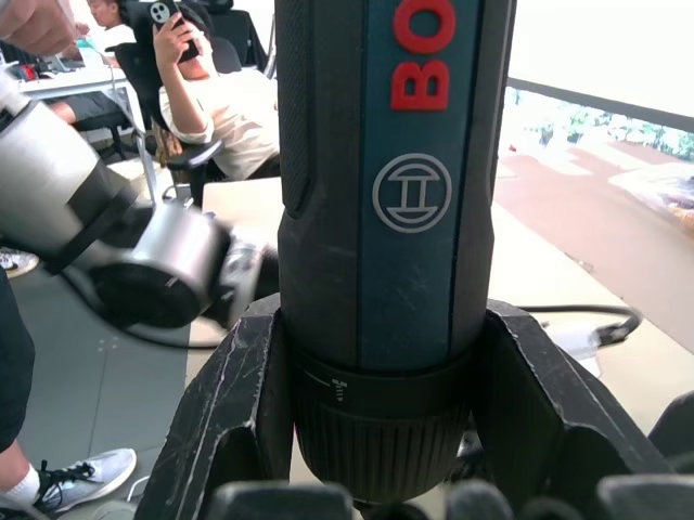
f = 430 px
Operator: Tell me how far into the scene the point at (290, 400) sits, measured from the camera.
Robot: The z-distance from the camera to the point at (290, 400) is 82 millimeters.
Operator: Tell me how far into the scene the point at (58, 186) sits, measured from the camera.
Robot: The z-distance from the camera to the point at (58, 186) is 225 millimeters.
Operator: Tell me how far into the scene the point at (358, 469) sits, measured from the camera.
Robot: The z-distance from the camera to the point at (358, 469) is 81 millimeters.
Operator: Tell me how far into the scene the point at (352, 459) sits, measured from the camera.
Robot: The z-distance from the camera to the point at (352, 459) is 81 millimeters.
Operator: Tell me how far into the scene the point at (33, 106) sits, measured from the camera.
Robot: The z-distance from the camera to the point at (33, 106) is 221 millimeters.
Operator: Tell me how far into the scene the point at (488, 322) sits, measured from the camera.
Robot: The z-distance from the camera to the point at (488, 322) is 79 millimeters.
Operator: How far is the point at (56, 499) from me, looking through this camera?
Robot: The z-distance from the camera to the point at (56, 499) is 889 millimeters.
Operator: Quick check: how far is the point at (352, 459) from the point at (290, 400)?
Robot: Straight-line distance, the point at (352, 459) to the point at (290, 400): 16 millimeters.
